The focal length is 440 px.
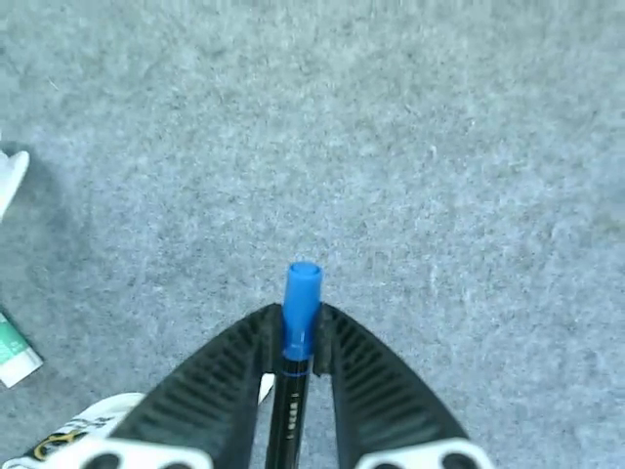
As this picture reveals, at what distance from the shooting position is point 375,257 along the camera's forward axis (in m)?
0.217

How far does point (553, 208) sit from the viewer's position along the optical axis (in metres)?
0.205

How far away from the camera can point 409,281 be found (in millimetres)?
218

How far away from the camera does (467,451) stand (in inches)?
2.95

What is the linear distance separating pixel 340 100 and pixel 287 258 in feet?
0.264

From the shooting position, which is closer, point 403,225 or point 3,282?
point 403,225

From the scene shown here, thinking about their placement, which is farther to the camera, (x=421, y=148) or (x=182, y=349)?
(x=182, y=349)

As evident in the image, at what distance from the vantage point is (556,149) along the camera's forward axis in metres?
0.199

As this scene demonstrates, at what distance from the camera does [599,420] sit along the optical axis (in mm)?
228

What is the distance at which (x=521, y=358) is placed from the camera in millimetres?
224

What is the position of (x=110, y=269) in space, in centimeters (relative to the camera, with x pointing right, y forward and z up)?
(-11.1, 23.0, -1.8)

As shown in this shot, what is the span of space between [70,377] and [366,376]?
0.219m

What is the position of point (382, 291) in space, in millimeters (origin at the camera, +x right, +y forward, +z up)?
(30, 221, -28)

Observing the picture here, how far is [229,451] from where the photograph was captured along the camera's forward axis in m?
0.079

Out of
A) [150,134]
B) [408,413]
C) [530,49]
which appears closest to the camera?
[408,413]

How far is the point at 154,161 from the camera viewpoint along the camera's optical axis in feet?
0.706

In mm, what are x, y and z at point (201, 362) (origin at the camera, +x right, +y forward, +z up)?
(-27, 99, -29)

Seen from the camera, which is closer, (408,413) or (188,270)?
(408,413)

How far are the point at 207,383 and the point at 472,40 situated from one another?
175 mm

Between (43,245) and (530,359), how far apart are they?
25.7cm

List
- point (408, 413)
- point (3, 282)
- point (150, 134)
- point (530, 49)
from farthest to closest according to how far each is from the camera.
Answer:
point (3, 282), point (150, 134), point (530, 49), point (408, 413)

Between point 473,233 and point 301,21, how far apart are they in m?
0.124

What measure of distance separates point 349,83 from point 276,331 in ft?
0.418
